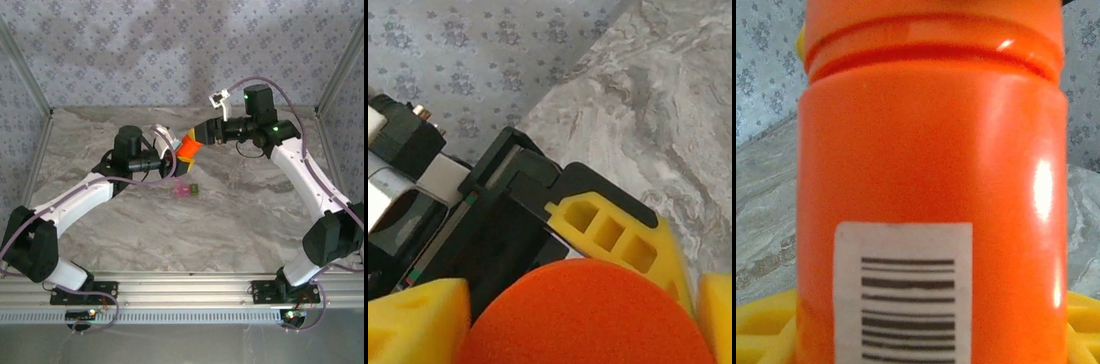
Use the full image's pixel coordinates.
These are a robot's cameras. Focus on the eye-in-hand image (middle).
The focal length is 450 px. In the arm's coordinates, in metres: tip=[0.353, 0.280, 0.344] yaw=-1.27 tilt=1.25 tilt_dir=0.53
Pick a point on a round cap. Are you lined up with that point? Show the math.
Round cap: at (582, 332)
Spot straight below the gripper: (582, 297)
Offset right in the picture ≈ 0.006 m
Offset up in the picture ≈ -0.011 m
Picture right, in the arm's axes = (cos(yaw), sin(yaw)) = (cos(-1.27), sin(-1.27)) = (0.296, -0.955)
Picture up, in the arm's axes = (-sin(yaw), cos(yaw)) = (0.955, 0.296)
Move = offset right * picture right + offset up * picture up = 0.006 * (0.296, -0.955) + (-0.011) * (0.955, 0.296) = (-0.009, -0.009) m
Goal = tip + move = (0.353, 0.280) + (-0.009, -0.009) = (0.344, 0.271) m
Distance to move = sqrt((-0.009)^2 + (-0.009)^2) = 0.013 m
Lined up (within 0.02 m)? 0.013 < 0.02, so yes
